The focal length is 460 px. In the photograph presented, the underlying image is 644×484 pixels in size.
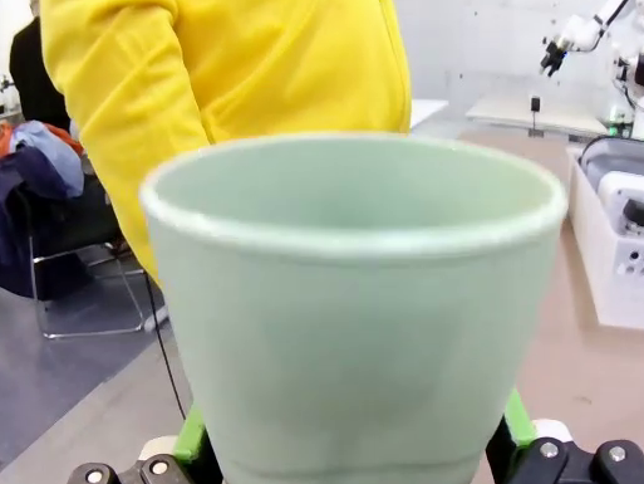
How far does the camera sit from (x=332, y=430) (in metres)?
0.07

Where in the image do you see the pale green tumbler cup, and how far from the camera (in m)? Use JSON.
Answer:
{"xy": [355, 313], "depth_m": 0.059}

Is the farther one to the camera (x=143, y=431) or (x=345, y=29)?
(x=143, y=431)

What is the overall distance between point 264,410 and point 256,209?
0.05 m

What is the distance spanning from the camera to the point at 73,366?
151.7cm

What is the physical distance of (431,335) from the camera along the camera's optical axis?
0.06m

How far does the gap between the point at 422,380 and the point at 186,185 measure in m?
0.06

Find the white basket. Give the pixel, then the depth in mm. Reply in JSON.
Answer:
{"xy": [638, 284], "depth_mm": 272}

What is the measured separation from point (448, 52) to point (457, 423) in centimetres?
319.3

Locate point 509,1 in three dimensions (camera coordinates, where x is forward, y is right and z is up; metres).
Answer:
(2.562, 1.243, 1.596)

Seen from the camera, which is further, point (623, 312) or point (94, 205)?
point (94, 205)

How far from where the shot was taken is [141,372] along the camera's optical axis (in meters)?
1.47

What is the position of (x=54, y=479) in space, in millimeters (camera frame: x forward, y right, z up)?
(1010, -759, -672)

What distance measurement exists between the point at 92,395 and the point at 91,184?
121.5 cm

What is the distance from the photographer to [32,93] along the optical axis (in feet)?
7.74

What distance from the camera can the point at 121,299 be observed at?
195.1 cm

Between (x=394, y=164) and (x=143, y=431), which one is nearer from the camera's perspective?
(x=394, y=164)

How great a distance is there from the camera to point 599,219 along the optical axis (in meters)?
0.31

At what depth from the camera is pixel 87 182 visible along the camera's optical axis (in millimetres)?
2134
